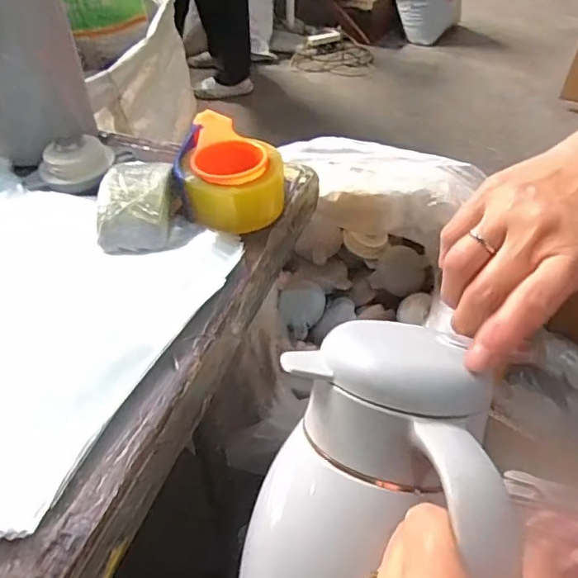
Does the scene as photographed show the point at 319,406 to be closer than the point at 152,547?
Yes

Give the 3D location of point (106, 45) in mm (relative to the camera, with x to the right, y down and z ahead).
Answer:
(-439, -589, 1331)

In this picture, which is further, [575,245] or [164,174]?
[164,174]

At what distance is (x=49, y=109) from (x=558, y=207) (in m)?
0.616

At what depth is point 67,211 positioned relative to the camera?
592 mm

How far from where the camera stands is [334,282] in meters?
0.926

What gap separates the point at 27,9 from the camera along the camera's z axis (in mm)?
622

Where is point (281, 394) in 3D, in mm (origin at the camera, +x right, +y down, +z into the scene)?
(-10, 136, 714)

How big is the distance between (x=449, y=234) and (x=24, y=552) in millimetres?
318

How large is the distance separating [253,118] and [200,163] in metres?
2.102

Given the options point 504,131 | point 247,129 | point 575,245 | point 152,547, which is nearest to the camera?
point 575,245

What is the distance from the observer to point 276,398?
708mm

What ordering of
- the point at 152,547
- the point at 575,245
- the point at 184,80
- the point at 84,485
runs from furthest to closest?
1. the point at 184,80
2. the point at 152,547
3. the point at 84,485
4. the point at 575,245

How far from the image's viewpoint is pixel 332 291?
92.6 cm

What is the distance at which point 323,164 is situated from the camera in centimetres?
79.9

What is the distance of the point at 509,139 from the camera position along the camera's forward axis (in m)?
2.098

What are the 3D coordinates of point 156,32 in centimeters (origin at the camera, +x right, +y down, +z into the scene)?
(-23.7, -45.8, 98.5)

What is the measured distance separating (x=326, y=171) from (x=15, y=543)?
1.989 ft

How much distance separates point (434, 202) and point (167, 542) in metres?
0.720

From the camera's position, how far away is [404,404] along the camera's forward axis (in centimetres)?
24.7

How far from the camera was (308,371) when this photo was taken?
0.876 ft

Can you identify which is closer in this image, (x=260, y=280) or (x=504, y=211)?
(x=504, y=211)

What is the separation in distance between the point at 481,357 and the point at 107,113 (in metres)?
0.787
